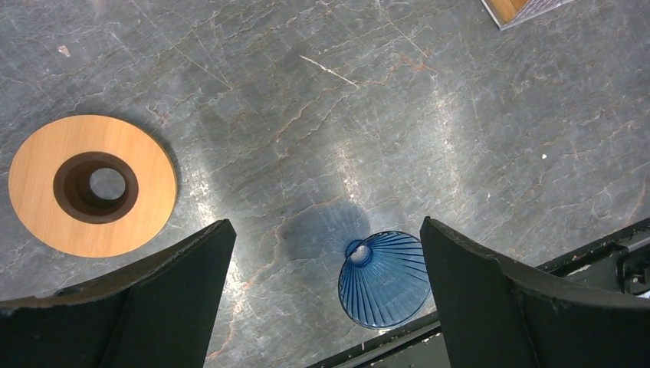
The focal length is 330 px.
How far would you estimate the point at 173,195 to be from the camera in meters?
0.291

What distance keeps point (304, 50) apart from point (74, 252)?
27.4 cm

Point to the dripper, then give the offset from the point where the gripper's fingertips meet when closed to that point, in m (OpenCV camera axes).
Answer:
[387, 280], offset (0.062, 0.083, 0.200)

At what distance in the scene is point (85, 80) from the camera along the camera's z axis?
0.925ft

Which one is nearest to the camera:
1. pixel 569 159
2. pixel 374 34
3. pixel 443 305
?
pixel 443 305

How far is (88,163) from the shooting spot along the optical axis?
0.276 metres

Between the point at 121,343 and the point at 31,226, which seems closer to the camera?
the point at 121,343

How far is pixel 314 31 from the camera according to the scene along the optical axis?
1.083ft

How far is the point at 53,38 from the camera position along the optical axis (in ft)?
0.891

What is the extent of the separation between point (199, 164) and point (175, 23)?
12.8cm

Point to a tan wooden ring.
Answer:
(92, 184)

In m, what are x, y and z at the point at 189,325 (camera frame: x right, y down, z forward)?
(-0.044, 0.044, 0.102)

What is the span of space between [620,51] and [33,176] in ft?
2.238

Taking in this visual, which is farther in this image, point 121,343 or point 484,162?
point 484,162

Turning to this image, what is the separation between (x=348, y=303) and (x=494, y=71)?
0.318 meters

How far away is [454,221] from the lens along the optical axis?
0.410m

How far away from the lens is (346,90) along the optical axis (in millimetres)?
348

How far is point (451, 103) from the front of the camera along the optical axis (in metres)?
0.385

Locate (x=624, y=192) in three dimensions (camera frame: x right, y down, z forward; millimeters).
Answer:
(439, 11, 489)
